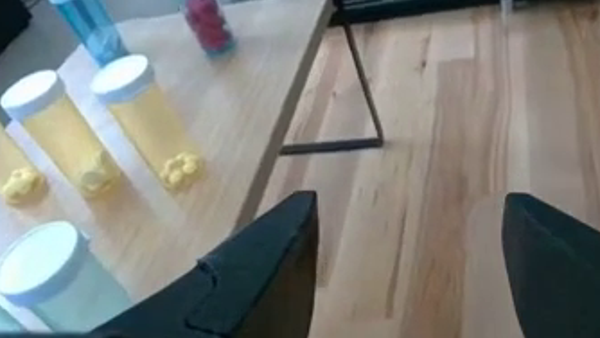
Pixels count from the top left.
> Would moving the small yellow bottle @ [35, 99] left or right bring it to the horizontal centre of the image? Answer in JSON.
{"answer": "right"}
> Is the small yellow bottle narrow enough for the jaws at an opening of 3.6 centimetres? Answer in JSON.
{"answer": true}
